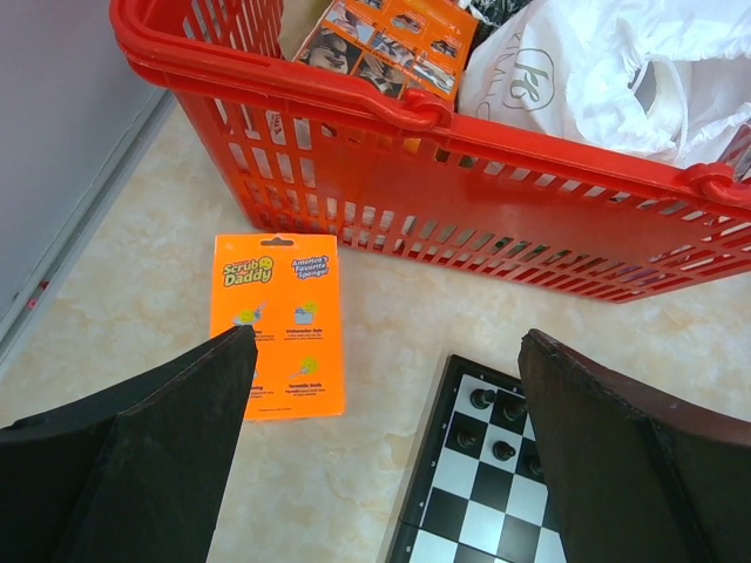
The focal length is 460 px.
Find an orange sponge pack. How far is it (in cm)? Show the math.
Pixel: (279, 321)
Endpoints: (271, 234), (279, 419)
Span in pixels = sqrt((279 - 271)^2 + (419 - 234)^2) = 185 px
Real span ≈ 15.1 cm
Depth = focal length * real span / span in pixels = 460 * 15.1 / 185 = 37.5 cm
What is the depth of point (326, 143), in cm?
26.5
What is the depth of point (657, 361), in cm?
45.4
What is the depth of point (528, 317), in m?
0.45
